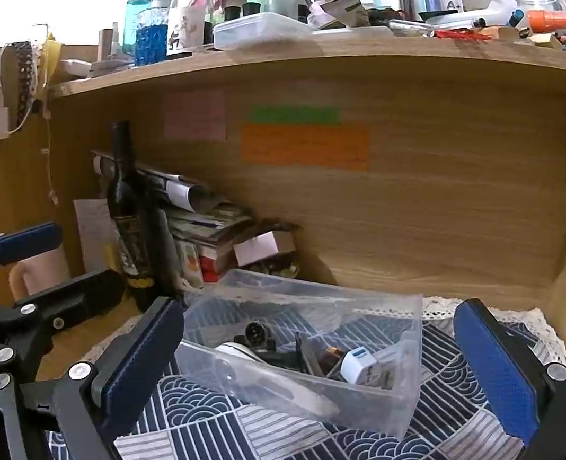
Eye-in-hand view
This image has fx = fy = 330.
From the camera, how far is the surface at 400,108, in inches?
15.6

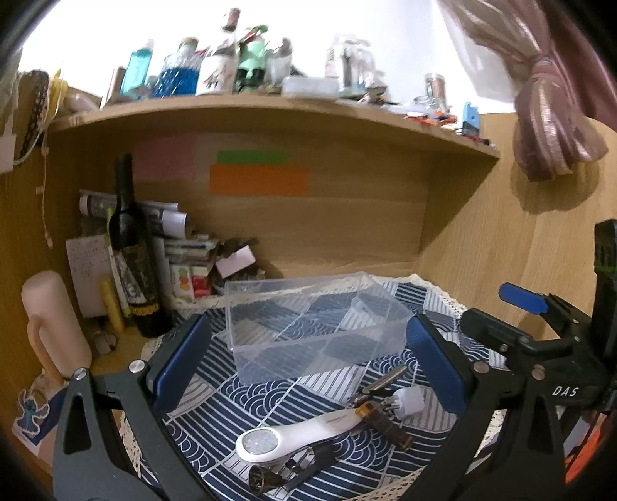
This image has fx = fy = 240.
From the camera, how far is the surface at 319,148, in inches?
17.8

